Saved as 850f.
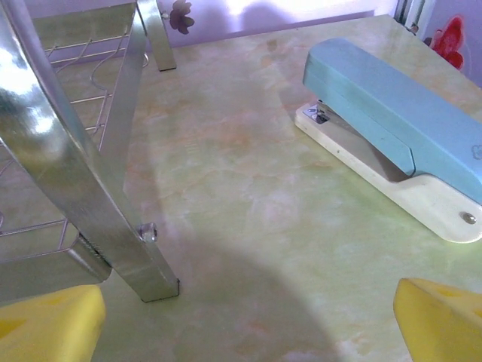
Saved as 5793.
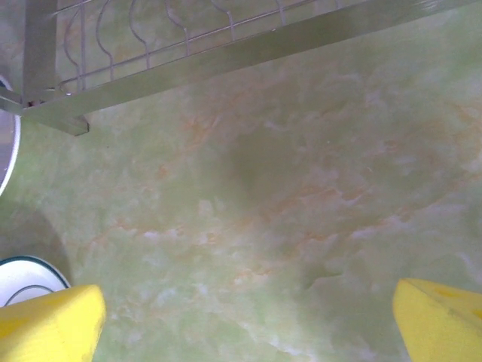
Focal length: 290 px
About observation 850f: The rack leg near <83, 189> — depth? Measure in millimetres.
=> Roughly 96 mm.
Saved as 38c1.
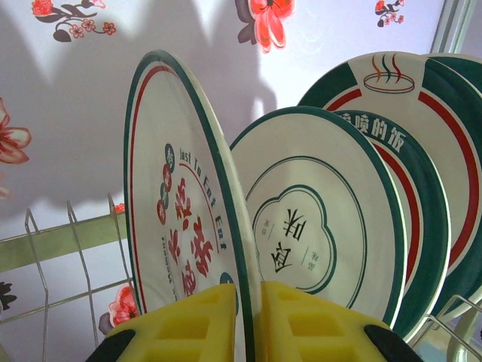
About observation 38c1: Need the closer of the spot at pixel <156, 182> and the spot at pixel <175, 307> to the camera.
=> It's the spot at pixel <175, 307>.
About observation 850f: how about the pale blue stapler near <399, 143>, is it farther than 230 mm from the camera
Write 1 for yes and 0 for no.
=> 0
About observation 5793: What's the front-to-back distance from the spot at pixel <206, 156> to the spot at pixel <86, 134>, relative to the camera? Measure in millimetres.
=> by 53 mm
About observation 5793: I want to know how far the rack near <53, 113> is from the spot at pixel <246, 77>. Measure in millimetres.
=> Just about 172 mm.
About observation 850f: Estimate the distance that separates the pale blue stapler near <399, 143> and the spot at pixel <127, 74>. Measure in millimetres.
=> 185 mm or so.
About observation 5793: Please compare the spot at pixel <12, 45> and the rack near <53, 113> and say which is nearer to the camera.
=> The rack near <53, 113>, I think.
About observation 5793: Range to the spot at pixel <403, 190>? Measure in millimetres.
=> Roughly 203 mm from the viewpoint.
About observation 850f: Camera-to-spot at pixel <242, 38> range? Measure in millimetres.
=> I'd estimate 376 mm.
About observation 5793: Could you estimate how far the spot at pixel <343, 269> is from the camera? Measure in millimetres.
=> The spot at pixel <343, 269> sits about 207 mm away.
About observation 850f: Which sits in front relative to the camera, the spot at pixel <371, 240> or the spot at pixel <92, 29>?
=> It's the spot at pixel <371, 240>.
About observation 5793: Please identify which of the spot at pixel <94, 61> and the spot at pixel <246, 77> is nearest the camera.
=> Should be the spot at pixel <246, 77>.
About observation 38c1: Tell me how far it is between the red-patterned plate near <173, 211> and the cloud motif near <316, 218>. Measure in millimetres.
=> Straight line: 88 mm.
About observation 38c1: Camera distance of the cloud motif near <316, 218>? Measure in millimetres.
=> Around 184 mm.
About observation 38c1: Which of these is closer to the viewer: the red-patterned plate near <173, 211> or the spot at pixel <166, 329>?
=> The spot at pixel <166, 329> is closer to the camera.
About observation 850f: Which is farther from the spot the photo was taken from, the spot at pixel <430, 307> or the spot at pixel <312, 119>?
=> The spot at pixel <312, 119> is more distant.
